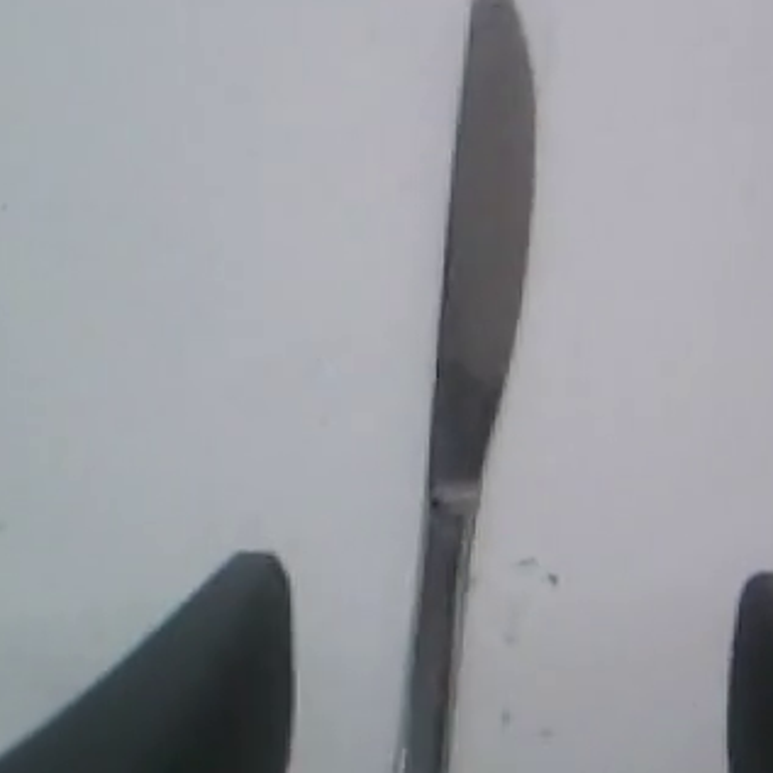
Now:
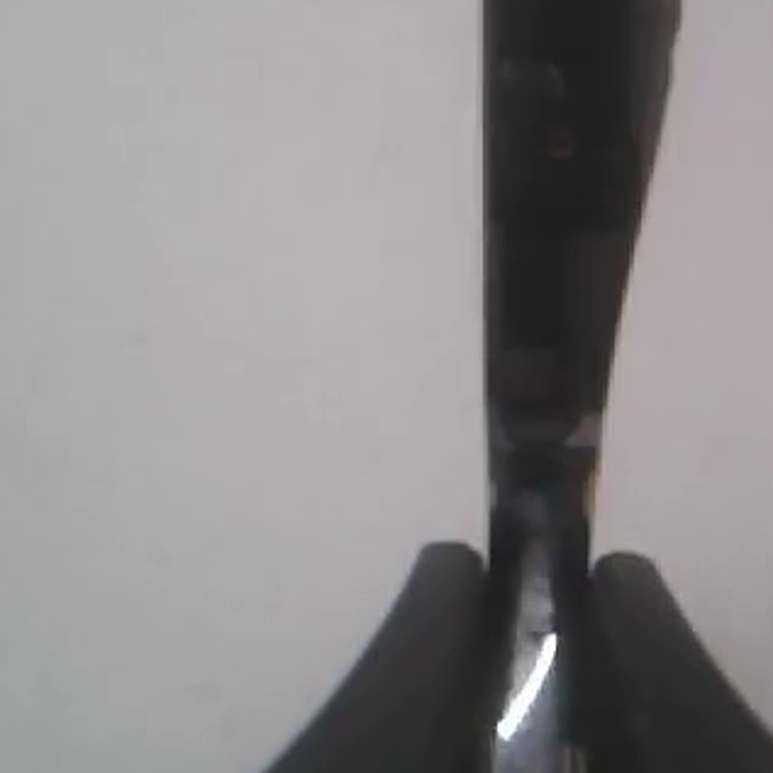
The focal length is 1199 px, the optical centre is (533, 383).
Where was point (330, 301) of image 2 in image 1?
[174, 216]
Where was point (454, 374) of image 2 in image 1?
[261, 286]
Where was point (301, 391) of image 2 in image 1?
[137, 280]
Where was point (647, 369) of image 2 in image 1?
[400, 305]
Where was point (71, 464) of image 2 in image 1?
out of view
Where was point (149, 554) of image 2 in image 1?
out of view
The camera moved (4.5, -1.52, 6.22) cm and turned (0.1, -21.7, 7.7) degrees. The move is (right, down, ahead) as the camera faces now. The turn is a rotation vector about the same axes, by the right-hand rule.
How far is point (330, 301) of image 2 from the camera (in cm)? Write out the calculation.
Match in image 1: (174, 216)
Lens distortion: small
Corrected for the turn = (174, 216) rotated by (-0.1, 21.7, -7.7) degrees = (619, 243)
Shift in x = 619 - 330 = 289 px
Pixels from centre = 619 - 533 = 86 px
Depth = (focal length × move right - pixels from centre × move ahead) / shift = (1199 × 4.5 - 86 × 6.22) / 289 = (5395.5 - 534.92) / 289 = 4860.58 / 289 = 16.8 cm
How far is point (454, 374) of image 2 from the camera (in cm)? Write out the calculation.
Match in image 1: (261, 286)
Lens distortion: small
Corrected for the turn = (261, 286) rotated by (-0.1, 21.7, -7.7) degrees = (709, 296)
Shift in x = 709 - 454 = 255 px
Pixels from centre = 709 - 533 = 176 px
Depth = (focal length × move right - pixels from centre × move ahead) / shift = (1199 × 4.5 - 176 × 6.22) / 255 = (5395.5 - 1094.72) / 255 = 4300.78 / 255 = 16.9 cm
